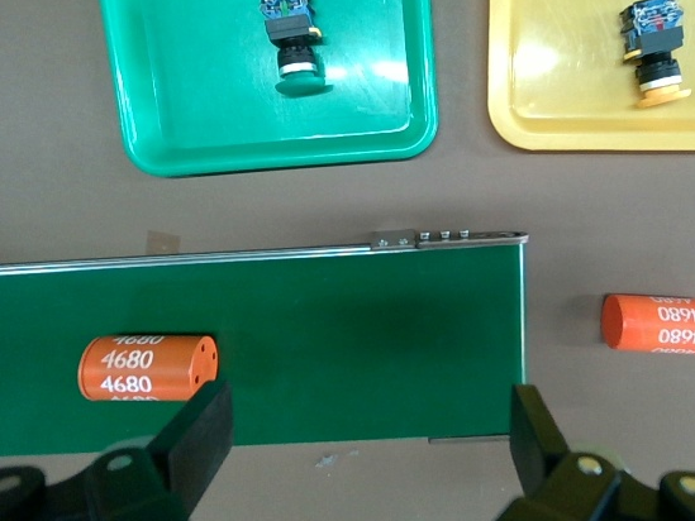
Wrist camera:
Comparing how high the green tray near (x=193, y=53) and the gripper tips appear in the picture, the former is higher.
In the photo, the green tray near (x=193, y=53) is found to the left of the gripper.
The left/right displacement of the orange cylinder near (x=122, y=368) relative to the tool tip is 0.193m to the left.
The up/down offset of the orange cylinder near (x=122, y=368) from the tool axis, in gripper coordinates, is 0.068m down.
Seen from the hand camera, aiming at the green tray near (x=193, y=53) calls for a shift up.
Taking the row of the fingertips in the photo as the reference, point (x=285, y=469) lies below it.
